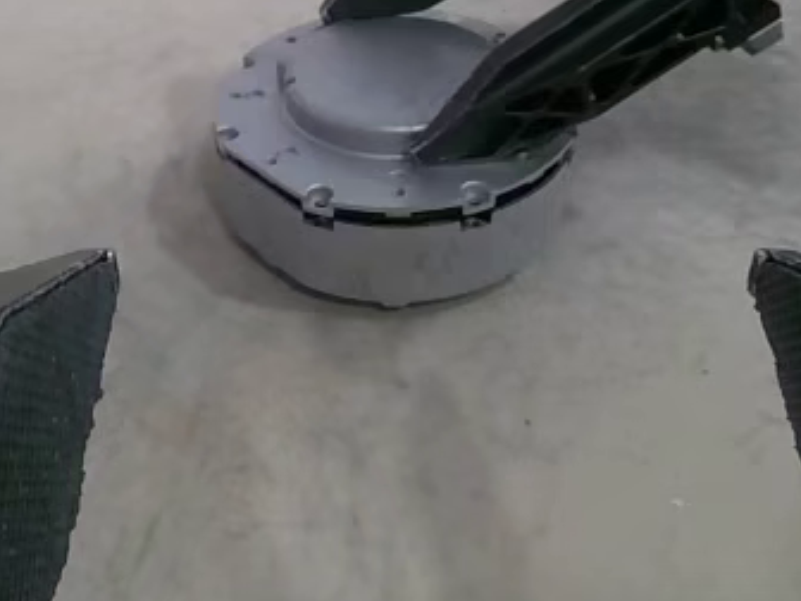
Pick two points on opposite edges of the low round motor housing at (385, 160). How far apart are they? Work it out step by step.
Real span ≈ 8.0 cm
Edges: (220, 160), (568, 160)
Apparent span = 568 - 220 = 348 px
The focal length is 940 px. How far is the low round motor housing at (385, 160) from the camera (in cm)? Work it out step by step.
Distance = focal length × real span / apparent span = 940 × 8.0 / 348 = 21.6 cm
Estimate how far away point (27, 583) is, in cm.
7.7
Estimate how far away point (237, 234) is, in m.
0.24
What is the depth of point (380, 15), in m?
0.25
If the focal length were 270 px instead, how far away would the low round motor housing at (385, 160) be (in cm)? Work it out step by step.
Distance = focal length × real span / apparent span = 270 × 8.0 / 348 = 6.2 cm
